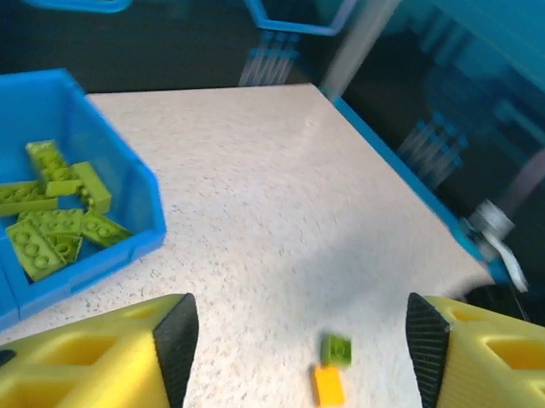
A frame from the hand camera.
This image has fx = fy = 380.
Operator: I need the width of the small green brick at (336, 352).
A: 3.8 centimeters B: 2.6 centimeters C: 1.8 centimeters
Robot: A
Operator: What's the depth of the small green brick at (336, 352) in this frame?
A: 94.5 centimeters B: 45.1 centimeters C: 198.1 centimeters D: 21.5 centimeters
Robot: B
Operator: For this image, determine the depth of the light green lego at (12, 199).
A: 26.7 centimeters B: 17.2 centimeters C: 64.3 centimeters D: 41.4 centimeters
Robot: D
